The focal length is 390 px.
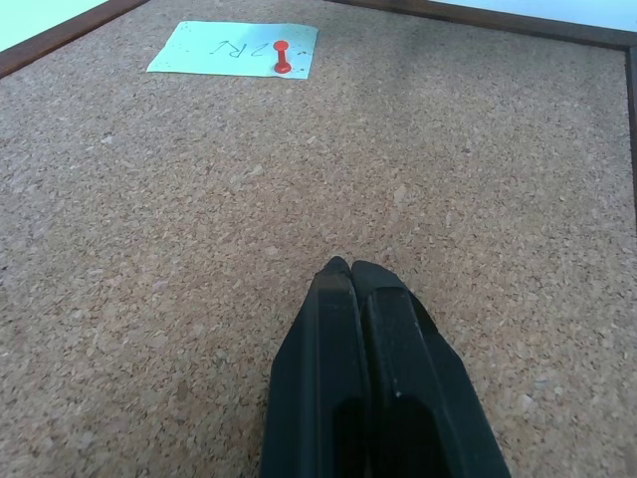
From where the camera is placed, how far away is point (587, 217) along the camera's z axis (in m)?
0.121

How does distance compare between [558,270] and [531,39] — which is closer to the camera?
[558,270]

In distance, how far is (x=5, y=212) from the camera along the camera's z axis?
0.123m

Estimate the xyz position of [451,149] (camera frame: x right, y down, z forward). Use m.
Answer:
(0.049, -0.034, 0.142)

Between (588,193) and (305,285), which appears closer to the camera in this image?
(305,285)

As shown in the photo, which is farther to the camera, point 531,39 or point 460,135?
point 531,39

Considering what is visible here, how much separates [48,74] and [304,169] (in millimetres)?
139

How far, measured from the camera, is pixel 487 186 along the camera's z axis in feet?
0.426

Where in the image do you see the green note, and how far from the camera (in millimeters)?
[236,49], 192 millimeters

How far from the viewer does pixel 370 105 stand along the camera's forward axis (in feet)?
0.527

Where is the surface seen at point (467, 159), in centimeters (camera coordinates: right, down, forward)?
(5.3, -2.9, 13.9)

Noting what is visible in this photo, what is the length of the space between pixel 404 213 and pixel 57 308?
0.101 meters

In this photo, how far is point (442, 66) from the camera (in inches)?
7.13

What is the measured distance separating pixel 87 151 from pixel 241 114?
0.193 feet

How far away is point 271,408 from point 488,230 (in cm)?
8.5

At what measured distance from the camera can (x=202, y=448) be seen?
81 millimetres

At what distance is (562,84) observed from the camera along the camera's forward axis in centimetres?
17.1

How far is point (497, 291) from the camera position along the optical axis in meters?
0.105
